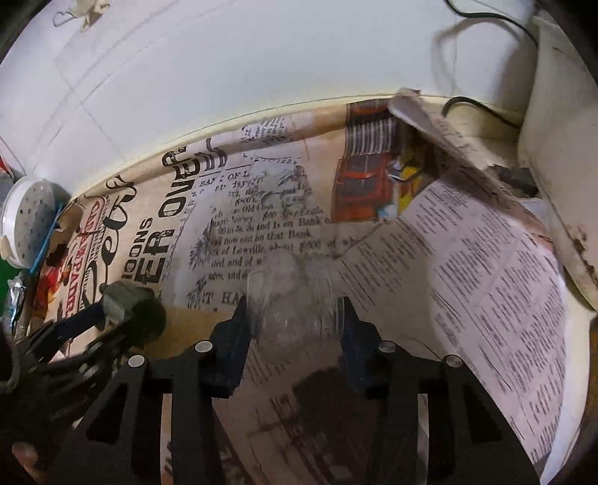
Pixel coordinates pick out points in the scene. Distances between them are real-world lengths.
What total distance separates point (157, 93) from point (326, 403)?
0.34 metres

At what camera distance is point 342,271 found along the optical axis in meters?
0.16

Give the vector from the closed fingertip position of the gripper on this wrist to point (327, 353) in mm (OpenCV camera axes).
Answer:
(20, 30, 2)

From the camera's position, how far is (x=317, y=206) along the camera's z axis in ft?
0.63

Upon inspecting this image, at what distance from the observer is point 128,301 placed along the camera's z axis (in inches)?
5.19

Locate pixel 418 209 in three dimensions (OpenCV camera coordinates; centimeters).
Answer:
(10.2, -3.0, 16.5)

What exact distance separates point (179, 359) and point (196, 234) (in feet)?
0.54

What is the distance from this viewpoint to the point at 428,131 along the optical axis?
132mm

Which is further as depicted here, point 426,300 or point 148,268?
point 148,268

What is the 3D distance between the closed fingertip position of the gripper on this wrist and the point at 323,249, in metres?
0.06

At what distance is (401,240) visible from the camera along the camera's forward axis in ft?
0.51

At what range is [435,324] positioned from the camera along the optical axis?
0.12 metres

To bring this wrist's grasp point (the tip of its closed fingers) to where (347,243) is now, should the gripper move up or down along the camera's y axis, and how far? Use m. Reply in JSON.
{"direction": "up", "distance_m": 0.038}

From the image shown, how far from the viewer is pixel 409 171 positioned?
0.605 feet

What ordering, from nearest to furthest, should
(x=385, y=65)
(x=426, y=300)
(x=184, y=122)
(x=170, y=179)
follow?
1. (x=426, y=300)
2. (x=385, y=65)
3. (x=184, y=122)
4. (x=170, y=179)

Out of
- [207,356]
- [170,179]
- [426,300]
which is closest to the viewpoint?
[207,356]

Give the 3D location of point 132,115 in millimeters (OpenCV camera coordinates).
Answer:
(-214, -176, 216)

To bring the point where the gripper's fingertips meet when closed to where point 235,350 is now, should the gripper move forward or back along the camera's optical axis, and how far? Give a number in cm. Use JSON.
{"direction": "back", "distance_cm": 5.0}

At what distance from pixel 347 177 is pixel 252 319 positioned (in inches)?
6.03

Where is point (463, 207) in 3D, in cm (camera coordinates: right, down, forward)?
(14.4, -3.3, 15.4)

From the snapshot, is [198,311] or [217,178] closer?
[198,311]

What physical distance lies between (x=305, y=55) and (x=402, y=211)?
17.7cm

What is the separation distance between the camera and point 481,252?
133 millimetres

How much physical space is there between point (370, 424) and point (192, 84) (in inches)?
13.47

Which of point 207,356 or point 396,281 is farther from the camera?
point 396,281

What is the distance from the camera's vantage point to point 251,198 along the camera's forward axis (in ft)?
0.71

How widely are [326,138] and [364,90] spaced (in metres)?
0.07
